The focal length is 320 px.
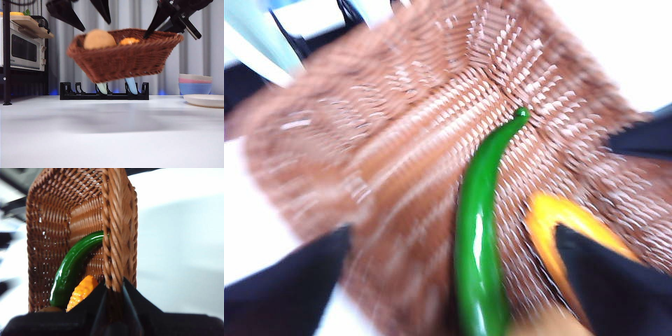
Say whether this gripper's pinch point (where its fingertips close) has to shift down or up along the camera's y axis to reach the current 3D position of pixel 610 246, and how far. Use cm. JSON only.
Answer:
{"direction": "down", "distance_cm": 2.4}

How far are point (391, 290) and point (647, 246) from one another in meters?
0.23

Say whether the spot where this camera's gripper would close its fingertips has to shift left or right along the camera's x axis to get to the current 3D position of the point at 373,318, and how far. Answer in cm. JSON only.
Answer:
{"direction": "left", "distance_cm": 1.9}

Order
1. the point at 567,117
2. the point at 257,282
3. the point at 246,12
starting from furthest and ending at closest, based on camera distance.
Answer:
the point at 246,12 → the point at 567,117 → the point at 257,282

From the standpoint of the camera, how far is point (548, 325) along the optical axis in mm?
71

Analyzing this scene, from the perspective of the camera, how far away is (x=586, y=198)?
0.26 m

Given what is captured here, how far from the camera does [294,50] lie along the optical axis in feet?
1.29

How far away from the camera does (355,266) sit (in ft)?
0.71

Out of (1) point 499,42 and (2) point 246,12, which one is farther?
(2) point 246,12

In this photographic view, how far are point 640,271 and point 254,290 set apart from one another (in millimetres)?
92

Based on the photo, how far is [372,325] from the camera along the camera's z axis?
0.08 meters

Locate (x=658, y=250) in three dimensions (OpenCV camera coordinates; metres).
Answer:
(0.155, 0.062, 0.241)

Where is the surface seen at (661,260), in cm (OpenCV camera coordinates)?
(15.6, 6.9, 24.0)

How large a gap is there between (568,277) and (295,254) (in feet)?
0.29

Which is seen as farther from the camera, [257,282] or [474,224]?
[474,224]

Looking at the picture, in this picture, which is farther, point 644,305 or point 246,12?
point 246,12

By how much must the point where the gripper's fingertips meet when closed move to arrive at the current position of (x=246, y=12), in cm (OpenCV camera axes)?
(-22.1, -19.4, 20.6)

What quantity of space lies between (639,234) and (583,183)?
5.6 centimetres

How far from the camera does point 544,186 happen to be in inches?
10.06

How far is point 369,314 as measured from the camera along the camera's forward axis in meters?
0.07

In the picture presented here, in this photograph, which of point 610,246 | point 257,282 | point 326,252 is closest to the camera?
point 257,282

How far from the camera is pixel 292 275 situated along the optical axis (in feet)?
0.28

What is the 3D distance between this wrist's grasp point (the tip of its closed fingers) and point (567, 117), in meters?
0.16

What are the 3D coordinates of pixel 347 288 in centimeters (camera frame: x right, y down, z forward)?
(-2.7, 3.0, 8.1)

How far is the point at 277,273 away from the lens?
0.271 ft

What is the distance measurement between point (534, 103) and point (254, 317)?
240mm

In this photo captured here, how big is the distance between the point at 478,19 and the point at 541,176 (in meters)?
0.13
